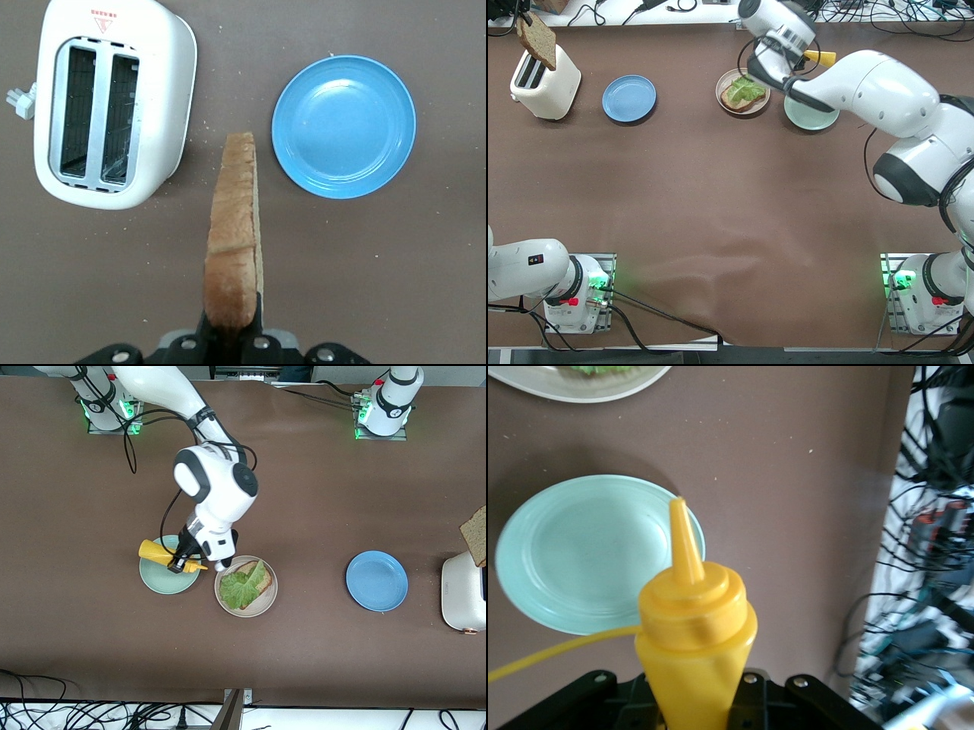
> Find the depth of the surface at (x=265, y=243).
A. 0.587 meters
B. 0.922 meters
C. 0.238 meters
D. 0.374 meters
A
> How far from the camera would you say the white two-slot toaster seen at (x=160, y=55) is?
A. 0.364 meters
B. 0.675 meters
A
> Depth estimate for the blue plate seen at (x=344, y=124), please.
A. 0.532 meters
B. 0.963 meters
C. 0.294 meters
A
